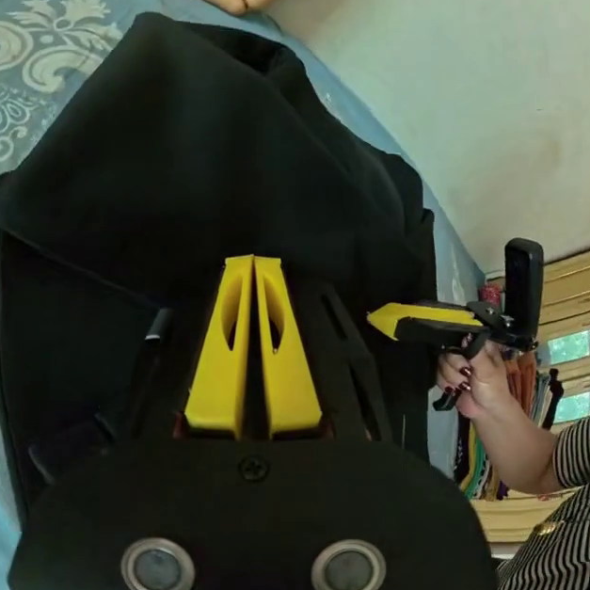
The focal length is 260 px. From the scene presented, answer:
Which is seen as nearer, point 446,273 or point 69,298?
point 69,298

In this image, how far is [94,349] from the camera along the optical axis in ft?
0.382

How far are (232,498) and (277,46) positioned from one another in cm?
35.8

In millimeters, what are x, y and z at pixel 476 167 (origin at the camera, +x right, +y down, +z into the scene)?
(637, -407, 723)

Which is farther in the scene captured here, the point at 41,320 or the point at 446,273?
the point at 446,273

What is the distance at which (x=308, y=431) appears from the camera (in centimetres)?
6.7

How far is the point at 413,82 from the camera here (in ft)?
1.537

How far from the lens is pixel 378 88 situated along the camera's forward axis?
0.499 metres

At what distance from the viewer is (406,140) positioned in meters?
0.655

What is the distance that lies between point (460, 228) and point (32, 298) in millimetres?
1409

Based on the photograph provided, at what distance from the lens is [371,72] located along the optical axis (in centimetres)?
45.8

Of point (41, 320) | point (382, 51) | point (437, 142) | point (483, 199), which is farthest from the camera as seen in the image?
point (483, 199)

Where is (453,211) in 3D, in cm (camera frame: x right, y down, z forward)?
(68.1, -33.2, 98.4)

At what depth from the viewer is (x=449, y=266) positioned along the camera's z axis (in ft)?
2.709

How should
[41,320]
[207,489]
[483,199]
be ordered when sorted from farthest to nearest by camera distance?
[483,199], [41,320], [207,489]

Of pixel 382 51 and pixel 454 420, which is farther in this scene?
pixel 454 420

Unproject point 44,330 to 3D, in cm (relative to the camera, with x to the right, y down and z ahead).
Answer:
(-13.2, 2.3, 9.9)

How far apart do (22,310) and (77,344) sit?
0.038m

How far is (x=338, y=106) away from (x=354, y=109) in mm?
83

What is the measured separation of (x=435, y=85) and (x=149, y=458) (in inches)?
30.64

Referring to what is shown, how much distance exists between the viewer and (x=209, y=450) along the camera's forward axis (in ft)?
0.170

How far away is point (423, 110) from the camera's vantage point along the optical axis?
547mm

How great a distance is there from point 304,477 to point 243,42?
1.105 ft
